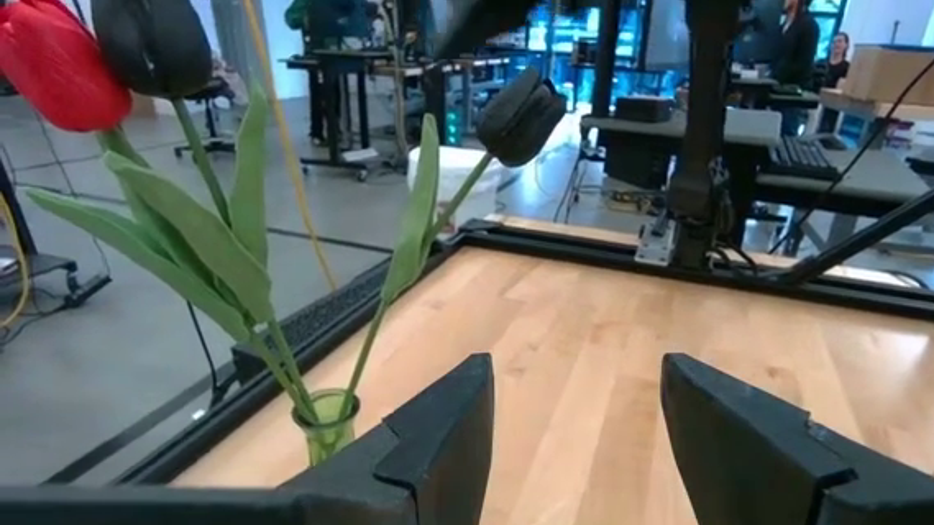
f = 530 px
With respect to the gripper, is the leaf at x=100, y=222 located on the left or on the right? Left, I think.
to reach the dark tulip at x=151, y=35 do the jaws go right? True or false? False.
End effector frame, image vertical: up or down toward the dark tulip at x=151, y=35? Up, in the camera frame.
